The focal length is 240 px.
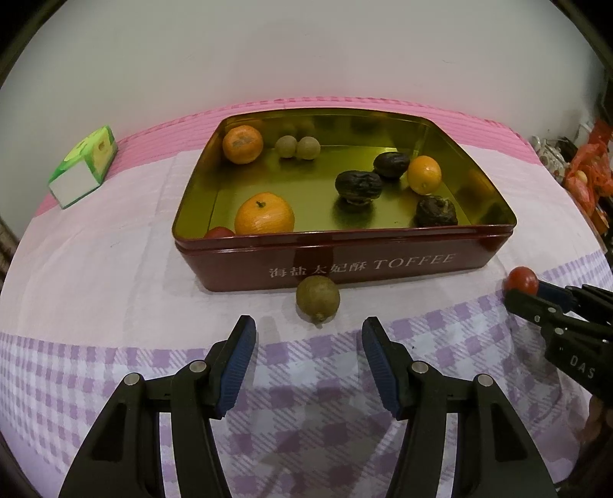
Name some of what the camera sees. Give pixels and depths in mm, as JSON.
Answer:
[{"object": "tin", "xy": [345, 264], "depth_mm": 133}]

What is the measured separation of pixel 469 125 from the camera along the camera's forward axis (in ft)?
1.14

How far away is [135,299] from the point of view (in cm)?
14.3

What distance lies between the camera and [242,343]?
0.10 metres

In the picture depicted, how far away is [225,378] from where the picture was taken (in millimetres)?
73

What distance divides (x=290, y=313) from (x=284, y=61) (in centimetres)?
40.7

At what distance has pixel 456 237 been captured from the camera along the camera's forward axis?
0.12 metres

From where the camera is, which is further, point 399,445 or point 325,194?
point 325,194

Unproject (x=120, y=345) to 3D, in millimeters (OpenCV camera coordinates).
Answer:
(-135, 62, 121)

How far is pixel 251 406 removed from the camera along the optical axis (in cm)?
10.9

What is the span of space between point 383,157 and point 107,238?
11.55 inches

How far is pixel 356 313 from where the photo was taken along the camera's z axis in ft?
0.46

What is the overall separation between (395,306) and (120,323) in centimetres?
19.8

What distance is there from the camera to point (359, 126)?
0.757 feet

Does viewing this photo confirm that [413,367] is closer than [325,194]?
Yes

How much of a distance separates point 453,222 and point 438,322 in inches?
3.20

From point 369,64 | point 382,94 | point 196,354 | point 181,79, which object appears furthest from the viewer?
point 382,94

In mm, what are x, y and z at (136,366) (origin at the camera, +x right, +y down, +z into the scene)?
(-114, 71, 115)
